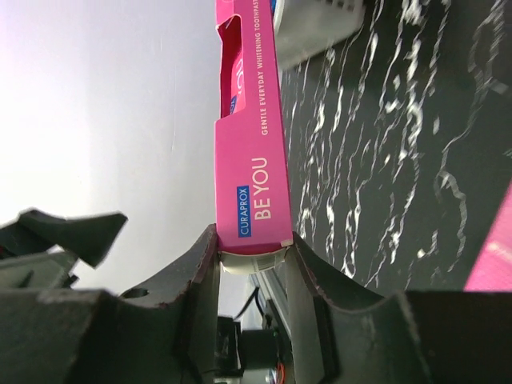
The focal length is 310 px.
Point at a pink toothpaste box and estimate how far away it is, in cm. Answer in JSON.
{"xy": [251, 171], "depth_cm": 13.1}
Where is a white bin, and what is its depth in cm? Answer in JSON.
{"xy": [308, 26], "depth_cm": 31.3}
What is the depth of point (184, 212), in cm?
74.5
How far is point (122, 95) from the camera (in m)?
0.650
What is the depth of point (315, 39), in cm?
34.3
